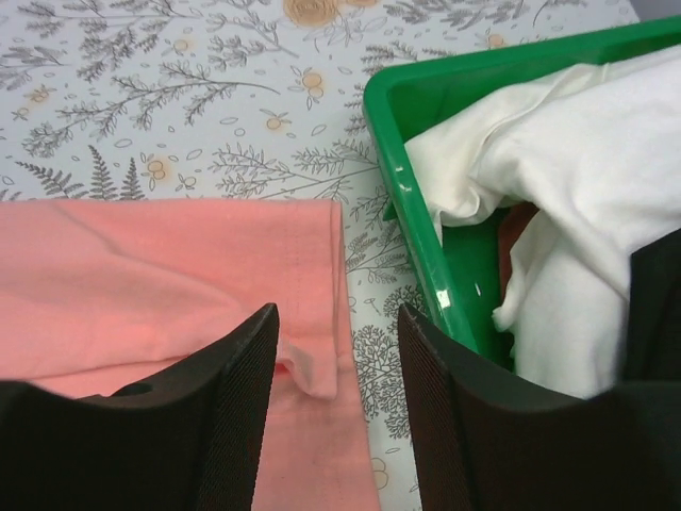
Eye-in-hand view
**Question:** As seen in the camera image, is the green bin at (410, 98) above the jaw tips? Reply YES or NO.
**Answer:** YES

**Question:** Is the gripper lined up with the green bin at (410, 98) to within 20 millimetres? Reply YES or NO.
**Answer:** NO

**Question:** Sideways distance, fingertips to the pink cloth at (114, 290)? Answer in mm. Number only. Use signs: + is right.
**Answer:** -117

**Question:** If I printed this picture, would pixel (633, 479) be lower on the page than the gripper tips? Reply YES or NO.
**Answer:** YES

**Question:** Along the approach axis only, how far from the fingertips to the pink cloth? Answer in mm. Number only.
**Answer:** 46

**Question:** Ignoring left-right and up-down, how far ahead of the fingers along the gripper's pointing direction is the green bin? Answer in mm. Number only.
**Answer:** 126

